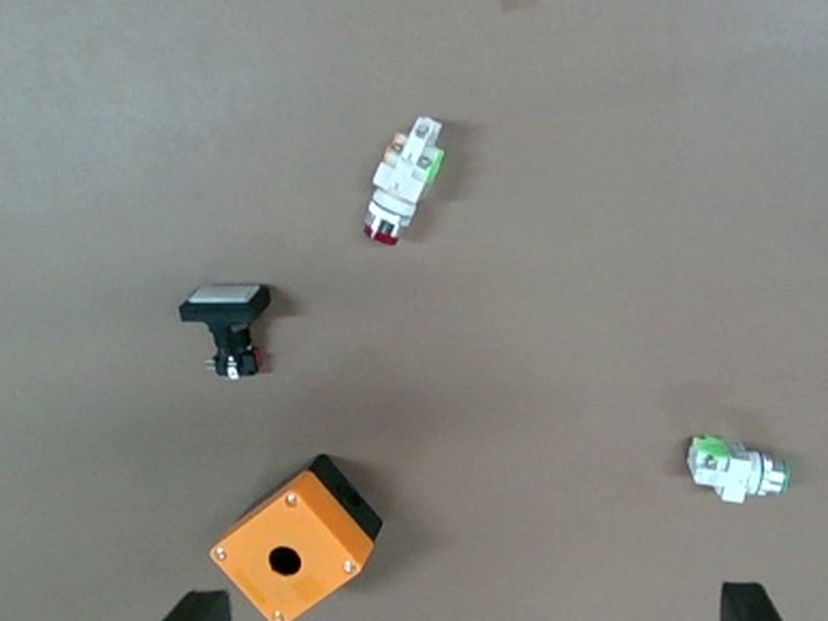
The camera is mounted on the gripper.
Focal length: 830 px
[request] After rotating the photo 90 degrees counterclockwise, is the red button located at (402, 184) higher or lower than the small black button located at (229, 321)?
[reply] higher
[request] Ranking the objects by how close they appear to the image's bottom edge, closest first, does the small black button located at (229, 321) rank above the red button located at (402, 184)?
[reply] yes
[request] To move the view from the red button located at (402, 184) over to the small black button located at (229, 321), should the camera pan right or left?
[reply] left
